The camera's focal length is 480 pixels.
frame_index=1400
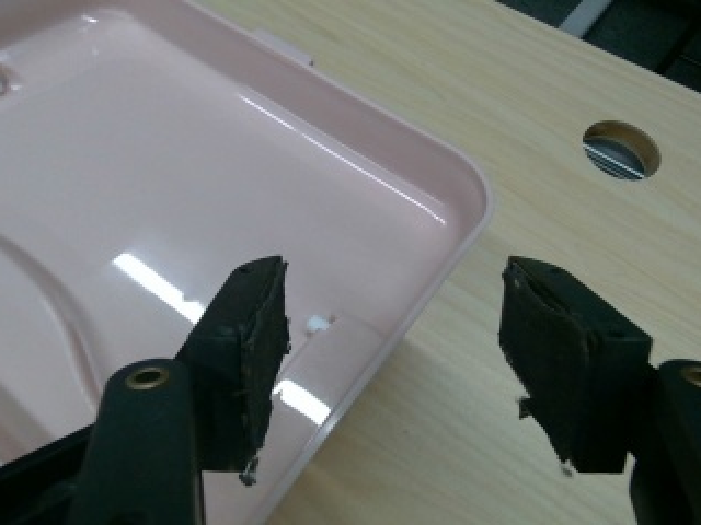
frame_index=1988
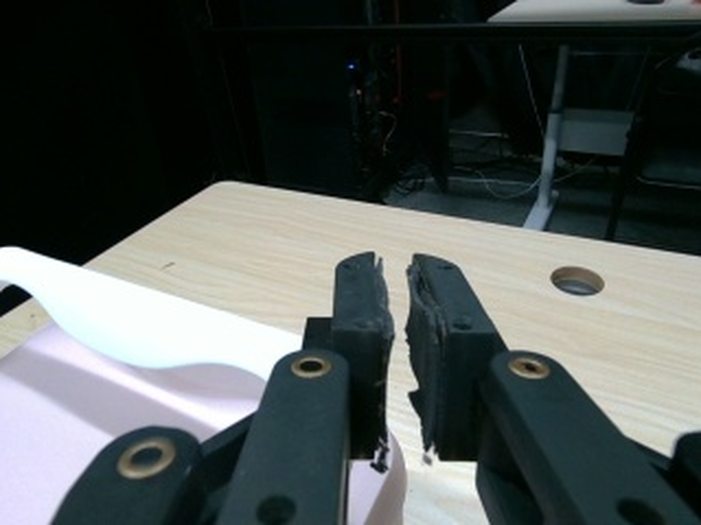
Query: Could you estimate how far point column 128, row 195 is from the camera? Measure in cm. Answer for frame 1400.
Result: 17.9
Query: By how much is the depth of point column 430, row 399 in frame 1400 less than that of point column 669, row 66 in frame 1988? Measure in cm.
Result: 72.5
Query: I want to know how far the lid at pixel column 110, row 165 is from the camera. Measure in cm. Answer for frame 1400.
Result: 18.4
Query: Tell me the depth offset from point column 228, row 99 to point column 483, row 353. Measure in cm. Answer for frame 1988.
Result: -142.9
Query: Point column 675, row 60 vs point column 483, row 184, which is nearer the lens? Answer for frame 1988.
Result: point column 675, row 60
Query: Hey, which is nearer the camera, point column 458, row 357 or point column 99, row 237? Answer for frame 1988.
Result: point column 458, row 357
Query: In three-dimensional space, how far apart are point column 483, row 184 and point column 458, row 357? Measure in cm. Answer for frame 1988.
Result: 205.3
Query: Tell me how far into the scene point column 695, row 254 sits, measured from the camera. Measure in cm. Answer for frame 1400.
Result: 27.3
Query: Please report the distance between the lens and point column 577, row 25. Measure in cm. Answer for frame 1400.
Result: 128.6
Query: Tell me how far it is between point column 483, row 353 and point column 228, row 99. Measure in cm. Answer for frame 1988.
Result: 157.7
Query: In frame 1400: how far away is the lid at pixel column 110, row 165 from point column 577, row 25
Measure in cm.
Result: 144.7
